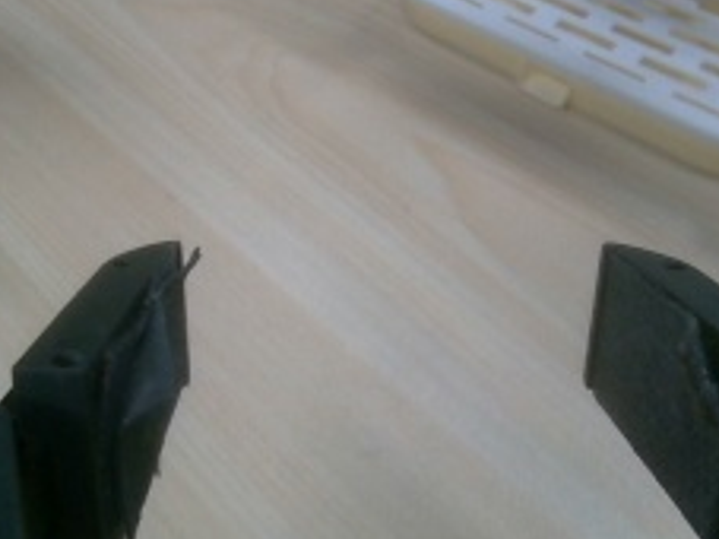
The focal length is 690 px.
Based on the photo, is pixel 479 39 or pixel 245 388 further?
pixel 479 39

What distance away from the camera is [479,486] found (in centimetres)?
17.0

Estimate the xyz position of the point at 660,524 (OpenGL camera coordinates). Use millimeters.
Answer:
(68, -58, -162)

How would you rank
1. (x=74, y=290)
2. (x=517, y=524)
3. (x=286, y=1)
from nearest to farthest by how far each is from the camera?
(x=517, y=524)
(x=74, y=290)
(x=286, y=1)

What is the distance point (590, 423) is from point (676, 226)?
2.64 inches

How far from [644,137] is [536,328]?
0.250ft

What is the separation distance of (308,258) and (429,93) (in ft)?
0.26

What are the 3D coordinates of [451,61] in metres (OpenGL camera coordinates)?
(0.033, 0.076, -0.251)

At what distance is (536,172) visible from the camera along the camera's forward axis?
8.64 inches

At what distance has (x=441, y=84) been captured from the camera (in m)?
0.24

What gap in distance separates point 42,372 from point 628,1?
0.24 meters

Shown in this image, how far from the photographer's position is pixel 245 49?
26.7cm

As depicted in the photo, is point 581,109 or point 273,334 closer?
point 273,334

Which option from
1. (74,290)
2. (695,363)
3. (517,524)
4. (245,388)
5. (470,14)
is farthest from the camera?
(470,14)

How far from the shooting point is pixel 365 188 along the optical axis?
0.731 feet

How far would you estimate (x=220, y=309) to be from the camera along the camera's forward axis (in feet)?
0.67

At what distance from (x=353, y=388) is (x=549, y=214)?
80mm

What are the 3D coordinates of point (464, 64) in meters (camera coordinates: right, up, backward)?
(0.038, 0.074, -0.249)

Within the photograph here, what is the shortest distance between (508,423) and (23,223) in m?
0.17

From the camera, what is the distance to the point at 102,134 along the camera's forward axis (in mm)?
249

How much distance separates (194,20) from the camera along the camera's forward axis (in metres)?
0.28

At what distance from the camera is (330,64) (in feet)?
0.84
